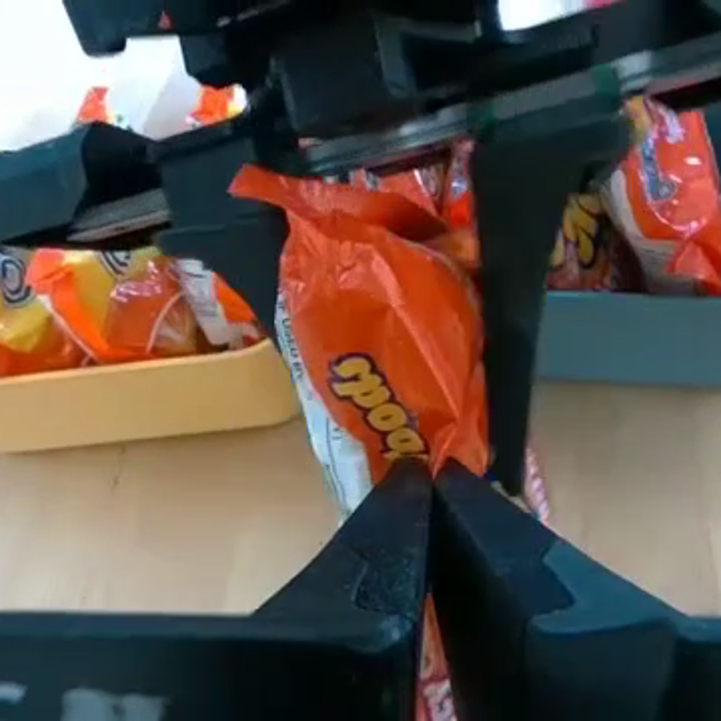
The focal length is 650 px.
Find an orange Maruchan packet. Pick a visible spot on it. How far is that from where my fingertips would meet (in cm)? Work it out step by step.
Where the fingertips would meet: at (420, 480), depth ≈ 11.0 cm
Orange Maruchan packet: at (663, 197), depth ≈ 20.8 cm
Ahead = object depth - fingertip depth = 20.8 - 11.0 = 9.8 cm
Right of the fingertips ≈ 8.8 cm
Down from the fingertips ≈ -7.4 cm
Distance = √(ahead² + right² + down²) = √(9.8² + 8.8² + (-7.4)²) = 15.1 cm
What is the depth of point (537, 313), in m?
0.137
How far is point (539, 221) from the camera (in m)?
0.130
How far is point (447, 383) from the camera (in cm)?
10.8
